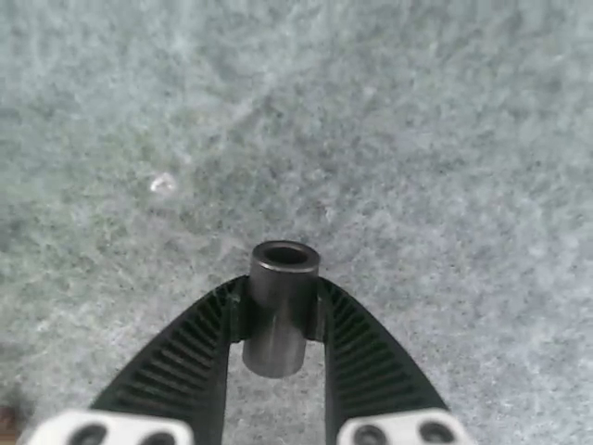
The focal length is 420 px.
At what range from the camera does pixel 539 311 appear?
0.136m

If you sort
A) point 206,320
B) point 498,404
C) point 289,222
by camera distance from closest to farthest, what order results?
1. point 206,320
2. point 289,222
3. point 498,404

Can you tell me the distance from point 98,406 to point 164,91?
80 mm

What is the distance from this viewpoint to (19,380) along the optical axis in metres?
0.145

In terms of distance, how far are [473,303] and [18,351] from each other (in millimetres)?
153

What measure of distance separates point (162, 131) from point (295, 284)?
58 millimetres

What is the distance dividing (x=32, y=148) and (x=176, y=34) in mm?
54

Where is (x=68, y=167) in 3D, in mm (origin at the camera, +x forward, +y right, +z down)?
(123, -70, -16)

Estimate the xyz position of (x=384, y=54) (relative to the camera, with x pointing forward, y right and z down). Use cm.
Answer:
(11.1, 2.1, -4.5)

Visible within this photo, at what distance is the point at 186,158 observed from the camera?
12.1 cm

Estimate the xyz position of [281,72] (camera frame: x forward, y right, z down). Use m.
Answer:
(0.113, -0.007, -0.041)

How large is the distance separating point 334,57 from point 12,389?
0.510 ft

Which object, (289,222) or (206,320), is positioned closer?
(206,320)

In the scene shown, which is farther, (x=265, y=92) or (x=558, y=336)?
(x=558, y=336)

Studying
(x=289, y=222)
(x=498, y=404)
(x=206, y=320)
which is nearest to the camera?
(x=206, y=320)

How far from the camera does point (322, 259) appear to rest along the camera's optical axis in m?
0.130

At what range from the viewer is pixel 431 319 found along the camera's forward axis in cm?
13.8

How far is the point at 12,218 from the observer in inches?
5.03

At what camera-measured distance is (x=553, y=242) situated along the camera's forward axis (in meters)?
0.129

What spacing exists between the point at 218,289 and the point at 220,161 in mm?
37

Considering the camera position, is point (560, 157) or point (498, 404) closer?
point (560, 157)

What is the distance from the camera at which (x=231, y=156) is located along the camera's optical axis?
120 millimetres

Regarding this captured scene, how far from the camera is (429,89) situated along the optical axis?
0.114m
